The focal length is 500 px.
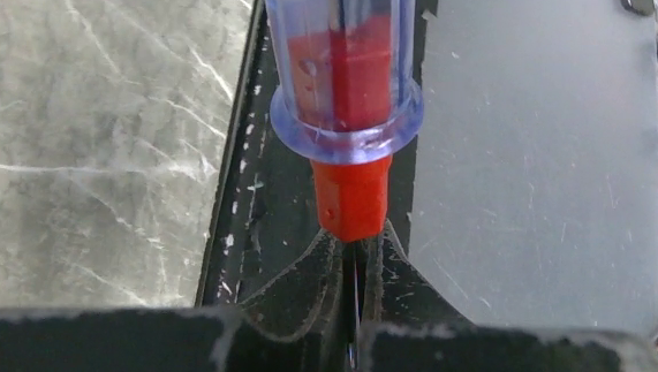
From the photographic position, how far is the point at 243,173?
0.859ft

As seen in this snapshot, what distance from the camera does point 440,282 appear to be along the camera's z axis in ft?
1.064

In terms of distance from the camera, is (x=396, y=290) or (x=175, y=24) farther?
(x=175, y=24)

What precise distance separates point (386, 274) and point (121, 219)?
167 mm

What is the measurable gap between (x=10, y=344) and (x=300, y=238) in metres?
0.240

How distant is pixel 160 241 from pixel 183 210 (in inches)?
0.69

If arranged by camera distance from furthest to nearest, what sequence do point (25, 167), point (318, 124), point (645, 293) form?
point (645, 293) > point (25, 167) > point (318, 124)

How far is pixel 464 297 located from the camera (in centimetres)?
33.6

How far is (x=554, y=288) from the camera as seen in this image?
395mm

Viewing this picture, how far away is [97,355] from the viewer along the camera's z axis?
35 millimetres

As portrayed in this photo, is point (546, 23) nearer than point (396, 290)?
No

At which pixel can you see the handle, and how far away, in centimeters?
(347, 27), 6.9 centimeters

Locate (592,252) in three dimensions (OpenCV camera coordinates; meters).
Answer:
(0.242, 0.062, 0.434)

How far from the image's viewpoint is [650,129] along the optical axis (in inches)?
20.92

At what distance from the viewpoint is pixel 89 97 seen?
8.96 inches

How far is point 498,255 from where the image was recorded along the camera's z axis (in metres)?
0.360

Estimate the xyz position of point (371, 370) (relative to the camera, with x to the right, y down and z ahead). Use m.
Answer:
(0.003, 0.012, 0.033)

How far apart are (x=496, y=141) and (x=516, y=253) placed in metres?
0.089
